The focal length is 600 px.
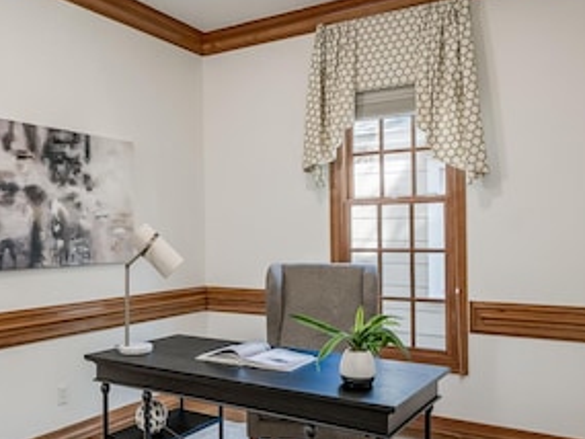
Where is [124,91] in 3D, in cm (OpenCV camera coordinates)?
(-111, -84, 396)

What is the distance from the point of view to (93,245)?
363 centimetres

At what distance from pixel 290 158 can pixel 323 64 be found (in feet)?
2.24

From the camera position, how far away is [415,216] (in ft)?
12.7

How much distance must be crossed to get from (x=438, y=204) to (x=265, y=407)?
6.96 ft

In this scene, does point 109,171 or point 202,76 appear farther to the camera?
point 202,76

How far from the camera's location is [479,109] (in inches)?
140

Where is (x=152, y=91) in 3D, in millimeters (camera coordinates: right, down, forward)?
(-976, -888, 4204)

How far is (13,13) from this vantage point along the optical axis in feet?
10.8

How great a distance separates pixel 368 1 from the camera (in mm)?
3914

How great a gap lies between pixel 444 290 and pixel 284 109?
5.55ft

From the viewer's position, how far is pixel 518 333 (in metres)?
3.43

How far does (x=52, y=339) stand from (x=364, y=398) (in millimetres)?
2222

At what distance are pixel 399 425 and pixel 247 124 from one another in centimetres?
300

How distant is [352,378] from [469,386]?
71.9 inches

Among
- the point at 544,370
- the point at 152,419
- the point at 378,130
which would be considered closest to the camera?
the point at 152,419

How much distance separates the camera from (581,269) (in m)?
3.28

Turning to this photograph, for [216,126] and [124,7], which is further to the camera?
[216,126]

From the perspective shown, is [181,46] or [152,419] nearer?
[152,419]

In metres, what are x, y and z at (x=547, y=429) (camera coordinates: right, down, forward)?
(1.43, 1.19, 3.31)

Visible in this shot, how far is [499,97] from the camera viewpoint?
11.6 feet

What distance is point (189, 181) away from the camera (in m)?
4.52

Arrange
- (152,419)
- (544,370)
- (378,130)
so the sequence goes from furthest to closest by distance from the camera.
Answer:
(378,130) → (544,370) → (152,419)
